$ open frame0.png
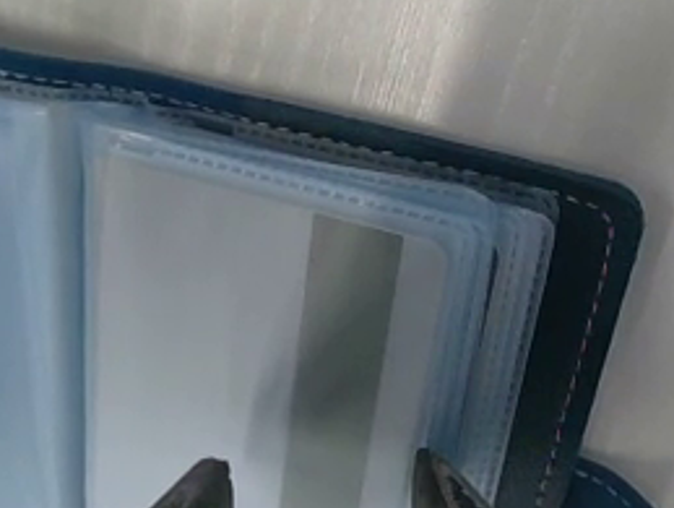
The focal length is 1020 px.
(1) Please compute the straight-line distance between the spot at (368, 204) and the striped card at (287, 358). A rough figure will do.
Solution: approximately 28 mm
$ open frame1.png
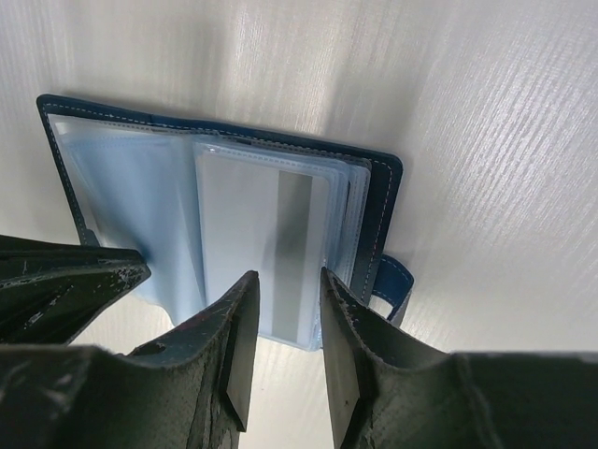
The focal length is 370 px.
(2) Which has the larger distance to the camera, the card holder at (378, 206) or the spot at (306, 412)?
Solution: the spot at (306, 412)
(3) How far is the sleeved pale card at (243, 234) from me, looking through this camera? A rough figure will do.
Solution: approximately 160 mm
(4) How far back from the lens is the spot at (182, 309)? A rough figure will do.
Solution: approximately 197 mm
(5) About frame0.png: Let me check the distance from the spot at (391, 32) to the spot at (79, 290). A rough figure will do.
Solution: approximately 63 mm
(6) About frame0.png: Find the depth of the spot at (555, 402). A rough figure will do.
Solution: approximately 147 mm
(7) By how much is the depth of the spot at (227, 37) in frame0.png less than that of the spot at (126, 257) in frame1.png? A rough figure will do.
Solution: 33 mm
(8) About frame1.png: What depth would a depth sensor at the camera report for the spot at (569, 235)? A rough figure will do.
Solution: approximately 128 mm
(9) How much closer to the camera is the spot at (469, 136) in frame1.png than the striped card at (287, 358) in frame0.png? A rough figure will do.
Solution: 29 mm
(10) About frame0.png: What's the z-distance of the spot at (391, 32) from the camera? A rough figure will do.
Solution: approximately 140 mm
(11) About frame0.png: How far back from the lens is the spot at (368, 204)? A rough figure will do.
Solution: approximately 139 mm
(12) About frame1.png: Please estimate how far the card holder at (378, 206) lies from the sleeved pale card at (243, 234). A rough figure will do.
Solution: approximately 59 mm
